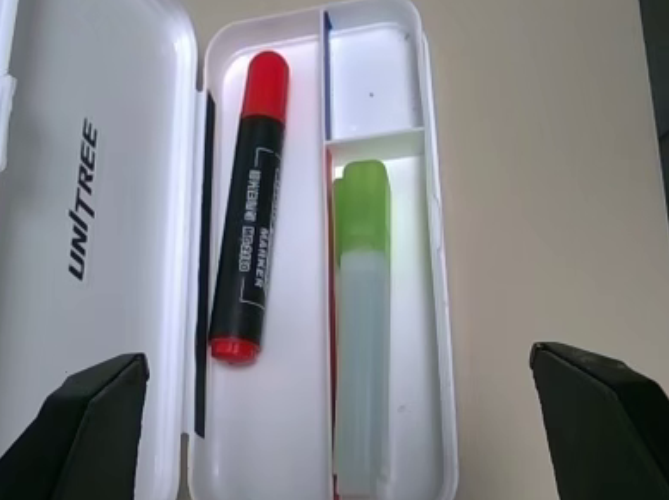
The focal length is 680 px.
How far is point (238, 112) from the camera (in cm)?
26.6
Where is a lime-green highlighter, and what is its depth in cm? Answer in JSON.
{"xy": [360, 313], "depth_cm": 21.6}
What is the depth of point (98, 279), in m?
0.208
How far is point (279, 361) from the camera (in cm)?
23.2
